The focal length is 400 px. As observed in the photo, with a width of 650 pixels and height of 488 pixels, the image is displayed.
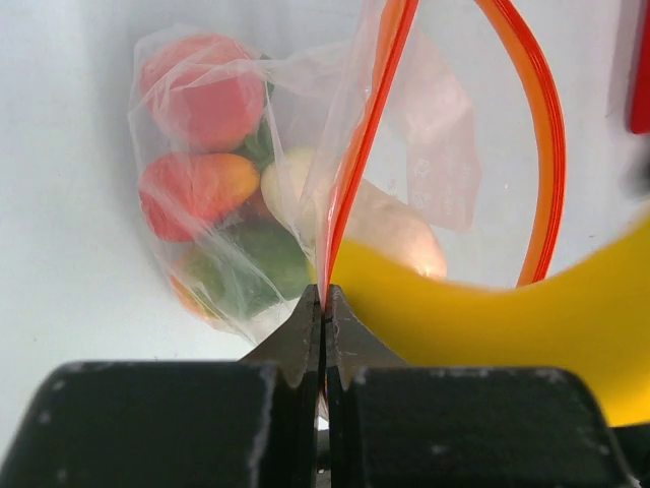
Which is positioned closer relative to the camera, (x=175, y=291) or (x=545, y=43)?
(x=175, y=291)

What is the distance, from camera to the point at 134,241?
0.294 meters

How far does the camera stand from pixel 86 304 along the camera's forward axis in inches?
11.40

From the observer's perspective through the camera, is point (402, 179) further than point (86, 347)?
Yes

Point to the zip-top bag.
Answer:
[213, 254]

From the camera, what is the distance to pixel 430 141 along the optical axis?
36.2cm

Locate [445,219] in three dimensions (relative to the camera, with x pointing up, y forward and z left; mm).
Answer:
(22, 381, -117)

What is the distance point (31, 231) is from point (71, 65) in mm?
116

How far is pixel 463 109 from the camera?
1.209 ft

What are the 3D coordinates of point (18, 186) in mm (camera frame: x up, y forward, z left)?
(37, 265, 207)

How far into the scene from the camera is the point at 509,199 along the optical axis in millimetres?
400

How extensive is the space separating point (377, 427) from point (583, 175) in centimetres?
49.5

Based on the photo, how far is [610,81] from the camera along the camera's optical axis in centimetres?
42.3

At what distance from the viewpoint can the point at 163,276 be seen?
304 millimetres

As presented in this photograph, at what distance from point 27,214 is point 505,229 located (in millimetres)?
413

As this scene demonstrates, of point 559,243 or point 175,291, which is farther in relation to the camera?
point 559,243

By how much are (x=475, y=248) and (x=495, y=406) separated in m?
0.389

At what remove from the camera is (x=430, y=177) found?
1.207ft
